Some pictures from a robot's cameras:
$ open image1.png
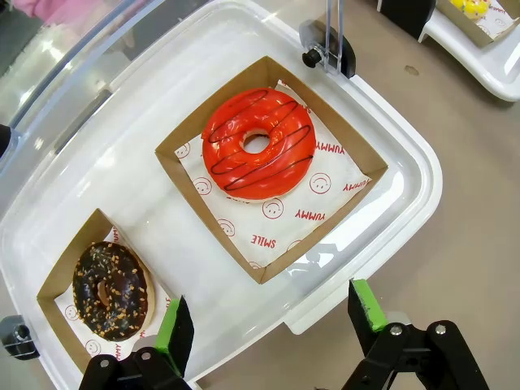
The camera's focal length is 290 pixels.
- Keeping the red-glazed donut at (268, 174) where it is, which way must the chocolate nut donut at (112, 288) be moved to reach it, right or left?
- Right
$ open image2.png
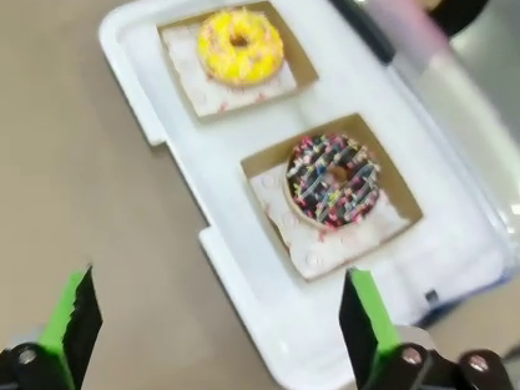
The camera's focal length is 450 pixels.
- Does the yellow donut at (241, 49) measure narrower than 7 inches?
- Yes
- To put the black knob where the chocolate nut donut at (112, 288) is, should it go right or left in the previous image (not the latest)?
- Left
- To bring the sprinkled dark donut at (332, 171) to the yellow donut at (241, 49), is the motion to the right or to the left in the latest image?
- Left
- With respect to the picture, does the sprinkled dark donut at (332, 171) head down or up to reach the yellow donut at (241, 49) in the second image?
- Up
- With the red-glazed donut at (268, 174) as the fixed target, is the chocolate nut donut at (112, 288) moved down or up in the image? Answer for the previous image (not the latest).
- Up
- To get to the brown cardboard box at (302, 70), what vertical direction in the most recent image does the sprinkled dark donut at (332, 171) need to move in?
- Up
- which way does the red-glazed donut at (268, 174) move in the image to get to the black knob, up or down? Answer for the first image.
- Up
